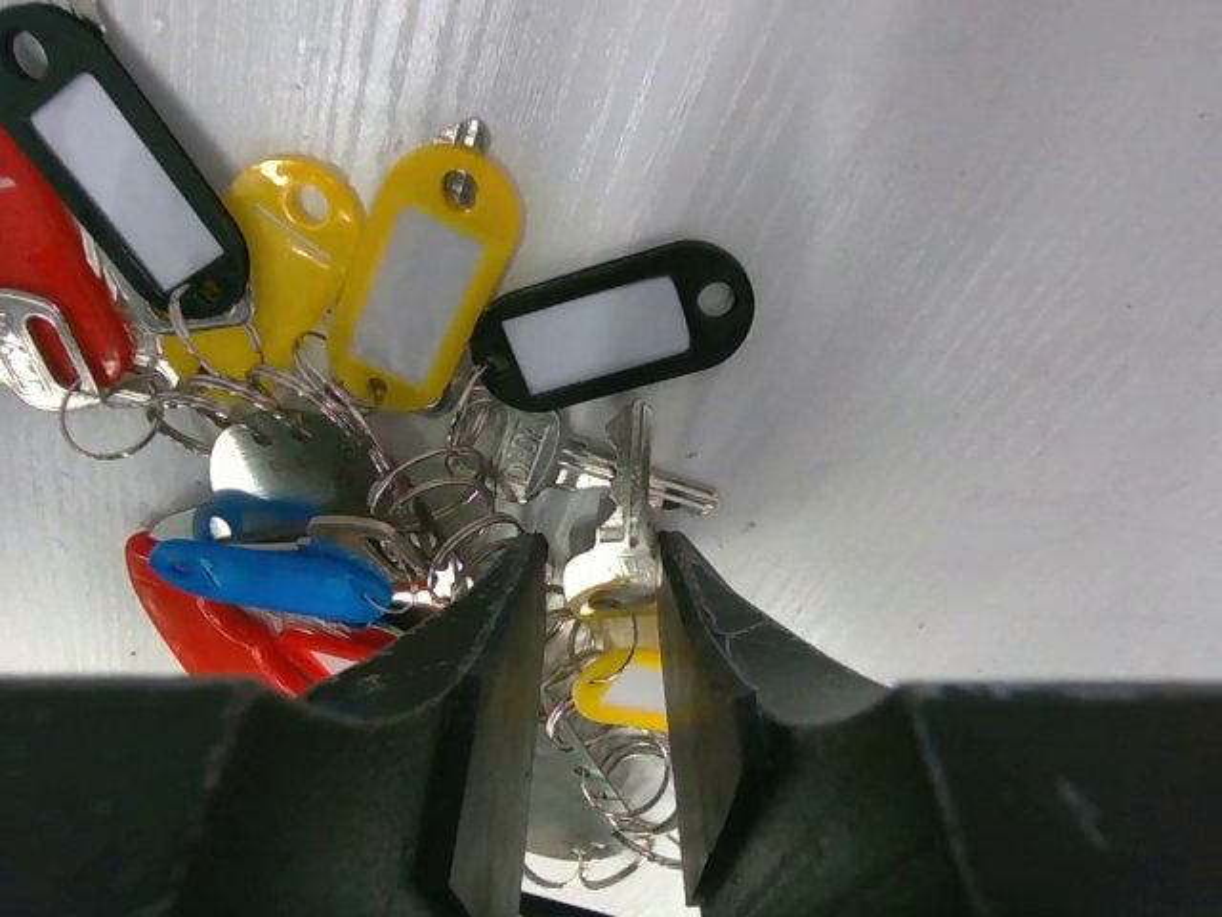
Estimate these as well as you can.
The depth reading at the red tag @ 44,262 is 5in.
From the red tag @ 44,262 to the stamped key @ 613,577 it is 4in.
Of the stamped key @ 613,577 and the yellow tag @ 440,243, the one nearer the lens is the yellow tag.
